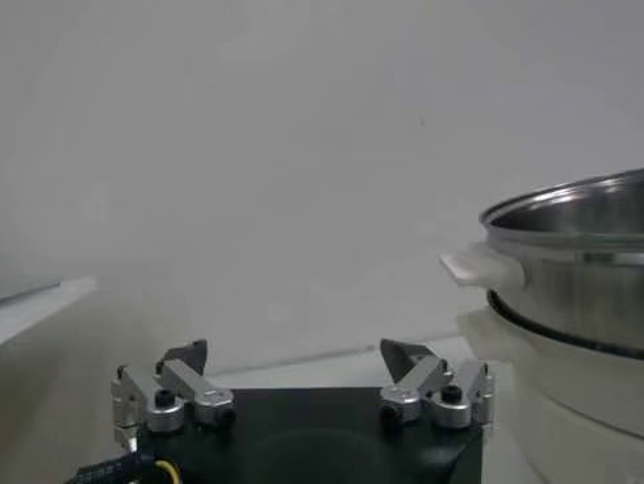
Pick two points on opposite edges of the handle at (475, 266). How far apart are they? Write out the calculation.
Physical span ≈ 5.7 cm
Edges: (444, 266), (521, 266)
Span in pixels = 521 − 444 = 77 px
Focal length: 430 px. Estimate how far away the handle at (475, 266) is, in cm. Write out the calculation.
Depth = focal length × physical span ÷ span in pixels = 430 × 5.7 ÷ 77 = 31.8 cm
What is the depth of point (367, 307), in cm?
67.3
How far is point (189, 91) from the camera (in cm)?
65.1
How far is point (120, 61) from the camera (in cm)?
65.4
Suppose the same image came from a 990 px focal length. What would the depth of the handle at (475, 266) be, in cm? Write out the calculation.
Depth = focal length × physical span ÷ span in pixels = 990 × 5.7 ÷ 77 = 73.3 cm
